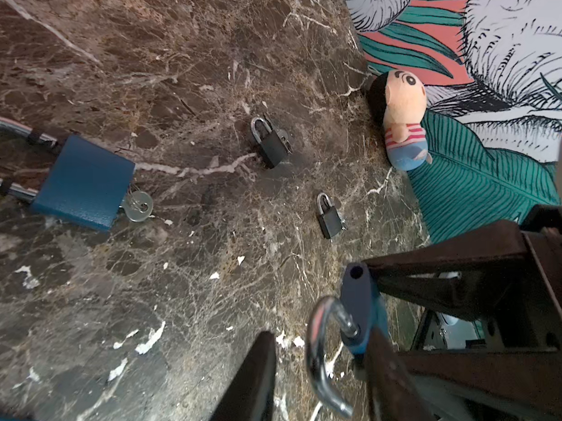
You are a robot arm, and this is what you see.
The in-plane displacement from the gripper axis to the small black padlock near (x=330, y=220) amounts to 2.1 cm right and 13.0 cm down.
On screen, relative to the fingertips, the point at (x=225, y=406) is lower.
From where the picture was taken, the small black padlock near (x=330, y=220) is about 37.2 cm away.
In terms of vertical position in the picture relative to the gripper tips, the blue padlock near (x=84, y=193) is further up.
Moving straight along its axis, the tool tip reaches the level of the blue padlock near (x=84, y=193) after 9.3 cm.
